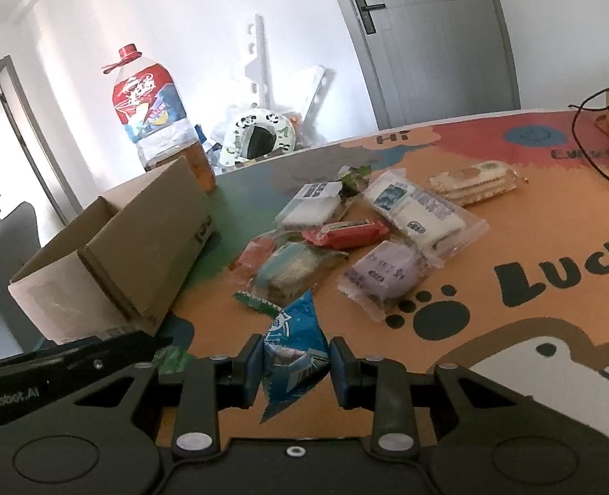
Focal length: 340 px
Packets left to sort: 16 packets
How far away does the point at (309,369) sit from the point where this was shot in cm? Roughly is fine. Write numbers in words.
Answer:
Twelve centimetres.
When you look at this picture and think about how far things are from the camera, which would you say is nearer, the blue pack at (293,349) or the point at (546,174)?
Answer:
The blue pack at (293,349).
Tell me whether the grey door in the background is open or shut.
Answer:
It is shut.
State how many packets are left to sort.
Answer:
16 packets
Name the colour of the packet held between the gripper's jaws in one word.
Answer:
Blue
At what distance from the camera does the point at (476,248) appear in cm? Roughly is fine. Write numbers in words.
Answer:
Twenty-four centimetres.
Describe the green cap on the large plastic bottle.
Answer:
The cap on the large plastic bottle is red, not green.
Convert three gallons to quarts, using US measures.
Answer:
12 quarts
